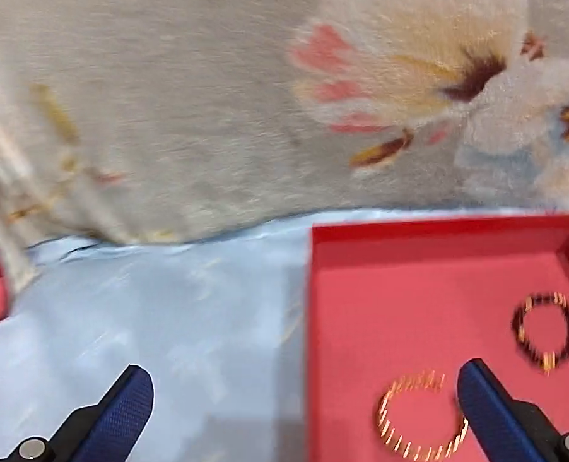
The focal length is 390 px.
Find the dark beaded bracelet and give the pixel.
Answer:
(546, 332)

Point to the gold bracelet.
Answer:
[422, 421]

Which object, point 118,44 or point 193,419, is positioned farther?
point 118,44

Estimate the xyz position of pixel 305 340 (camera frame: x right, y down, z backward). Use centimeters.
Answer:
(1.5, 8.2, -28.4)

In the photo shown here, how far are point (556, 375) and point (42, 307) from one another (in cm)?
43.6

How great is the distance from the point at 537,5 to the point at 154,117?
317 millimetres

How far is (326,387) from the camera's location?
24.4cm

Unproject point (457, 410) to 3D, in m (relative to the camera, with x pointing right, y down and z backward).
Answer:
(0.113, 0.117, -0.216)

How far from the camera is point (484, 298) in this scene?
277mm

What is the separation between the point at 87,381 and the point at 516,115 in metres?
0.405

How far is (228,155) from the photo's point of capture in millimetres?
336

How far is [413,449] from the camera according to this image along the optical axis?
203mm

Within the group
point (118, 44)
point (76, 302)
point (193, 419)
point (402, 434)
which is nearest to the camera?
point (402, 434)

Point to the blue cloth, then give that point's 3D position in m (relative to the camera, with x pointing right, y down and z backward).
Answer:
(188, 323), at (-0.077, 0.074, -0.300)

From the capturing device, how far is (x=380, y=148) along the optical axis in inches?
12.48

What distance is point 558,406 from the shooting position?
199 mm

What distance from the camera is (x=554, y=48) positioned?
0.727ft

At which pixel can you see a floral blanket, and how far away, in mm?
[188,52], 267 mm

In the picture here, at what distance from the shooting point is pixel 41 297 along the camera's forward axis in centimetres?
32.0

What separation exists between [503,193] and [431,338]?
17.2 centimetres

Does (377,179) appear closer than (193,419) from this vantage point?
No
